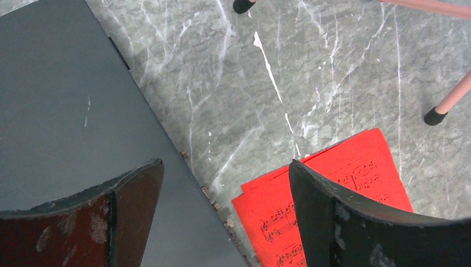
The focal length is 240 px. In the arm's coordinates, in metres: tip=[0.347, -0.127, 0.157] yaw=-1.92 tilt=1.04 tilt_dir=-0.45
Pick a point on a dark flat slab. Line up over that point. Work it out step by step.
Dark flat slab: pixel (55, 111)
Spot straight below the gripper: (210, 166)
Error right in the image ≈ -0.151 m
Error up in the image ≈ 0.049 m
Image right, in the arm's axes = (cos(yaw), sin(yaw)) = (cos(-1.92), sin(-1.92)) = (-0.342, -0.940)
Image up, in the arm's axes = (-sin(yaw), cos(yaw)) = (0.940, -0.342)
Move = error right × image right + error up × image up = -0.151 × (-0.342, -0.940) + 0.049 × (0.940, -0.342) = (0.098, 0.125) m
Goal = tip + move = (0.347, -0.127) + (0.098, 0.125) = (0.445, -0.002) m
Distance to move = √(0.098² + 0.125²) = 0.159 m
Lined up already (within 0.02 m)? 0.159 ≥ 0.02, so no
